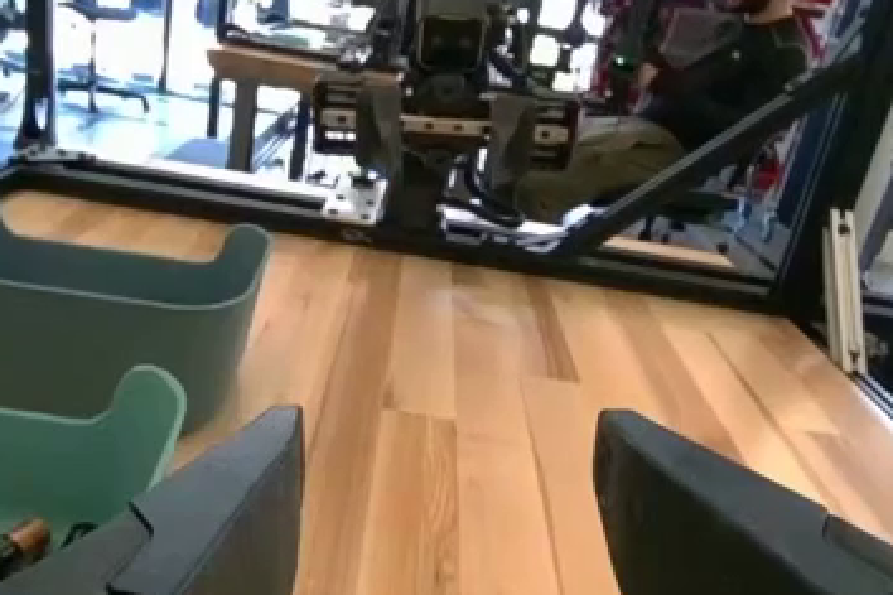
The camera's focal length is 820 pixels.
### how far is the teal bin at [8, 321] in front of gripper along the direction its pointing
~9.9 inches

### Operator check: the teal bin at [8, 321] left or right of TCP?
Left

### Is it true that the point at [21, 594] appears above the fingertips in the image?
No

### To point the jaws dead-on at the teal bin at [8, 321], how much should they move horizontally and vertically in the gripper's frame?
Left: 7.2 inches, then down: 3.0 inches

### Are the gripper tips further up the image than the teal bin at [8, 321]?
No

